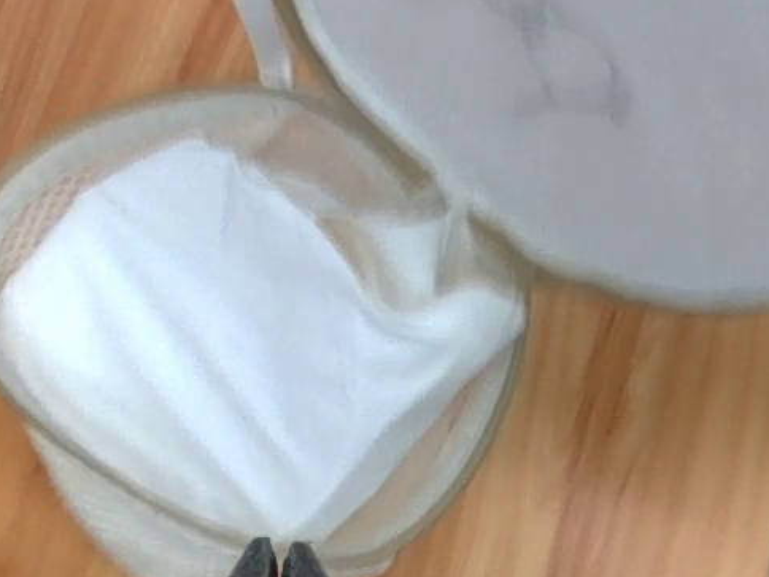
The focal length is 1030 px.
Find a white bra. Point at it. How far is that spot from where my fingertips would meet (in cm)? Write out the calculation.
Where the fingertips would meet: pixel (279, 571), depth ≈ 14.9 cm
White bra: pixel (256, 347), depth ≈ 29.2 cm
Forward = object depth − fingertip depth = 29.2 − 14.9 = 14.3 cm
Right of the fingertips ≈ -0.7 cm
Down from the fingertips ≈ -4.5 cm
Straight-line distance = √(forward² + right² + down²) = √(14.3² + (-0.7)² + (-4.5)²) = 15.0 cm
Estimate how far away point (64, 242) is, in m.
0.32
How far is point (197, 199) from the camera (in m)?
0.30
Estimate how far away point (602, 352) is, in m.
0.37
